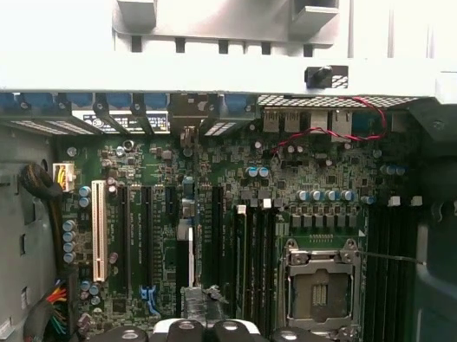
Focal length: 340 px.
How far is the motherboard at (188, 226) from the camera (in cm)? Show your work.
True span ~ 27.1 cm
Opposite edges: (64, 225), (369, 229)
Span in the image = sqrt((369 - 64)**2 + (229 - 225)**2) = 305 px
Distance from the camera = focal length * true span / span in the image = 340 * 27.1 / 305 = 30.2 cm
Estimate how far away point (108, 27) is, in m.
0.305
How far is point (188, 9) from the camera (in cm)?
30.5
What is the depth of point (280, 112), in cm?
28.5
